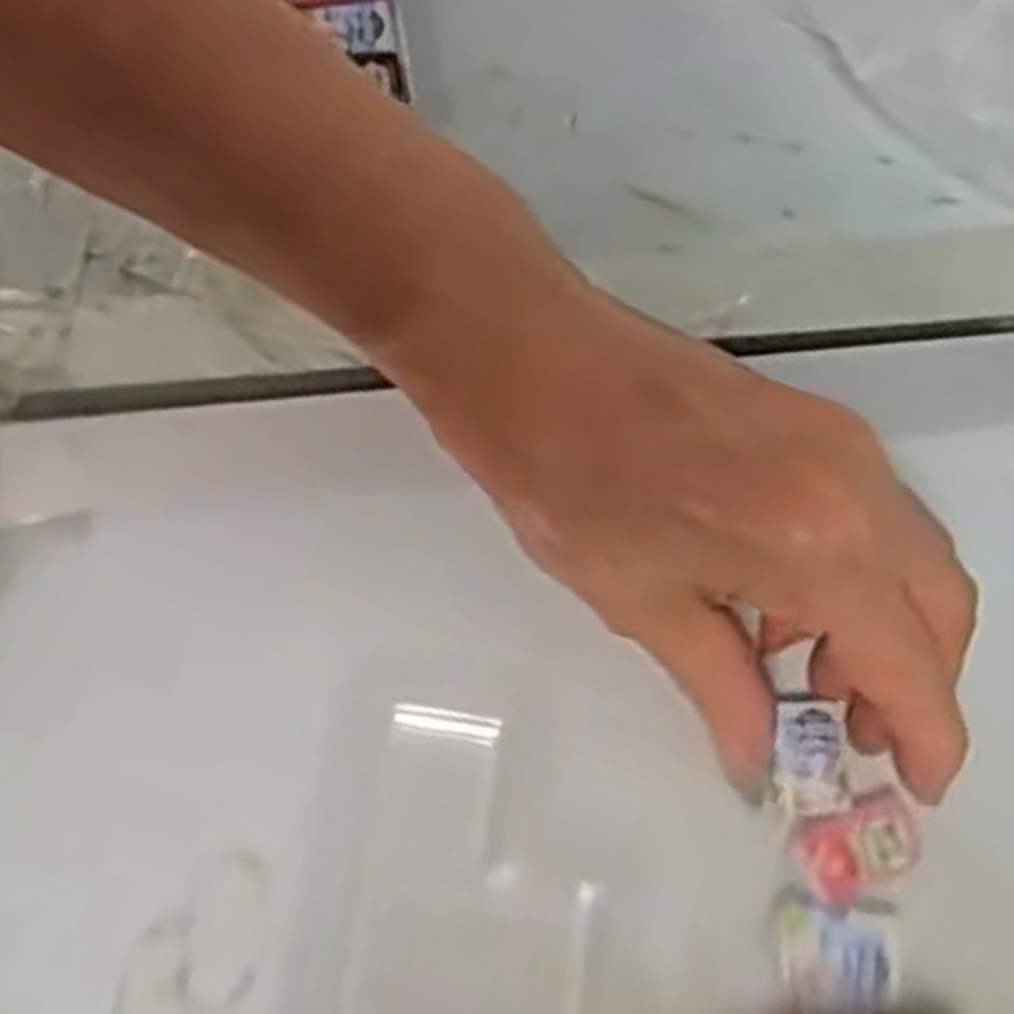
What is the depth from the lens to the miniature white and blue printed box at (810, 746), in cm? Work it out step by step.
Edges: (806, 693), (811, 814)
Real size parallel to the image plane ≈ 2.7 cm
Size in the image = √((811 − 806)² + (814 − 693)²) = 121 px
Focal length ≈ 1500 px
Distance from the camera = focal length × real size / size in the image = 1500 × 2.7 / 121 = 33.5 cm
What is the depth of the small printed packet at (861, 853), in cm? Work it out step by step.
Edges: (796, 869), (918, 824)
Real size parallel to the image plane ≈ 2.9 cm
Size in the image = √((918 − 796)² + (869 − 824)²) = 130 px
Distance from the camera = focal length × real size / size in the image = 1500 × 2.9 / 130 = 33.5 cm
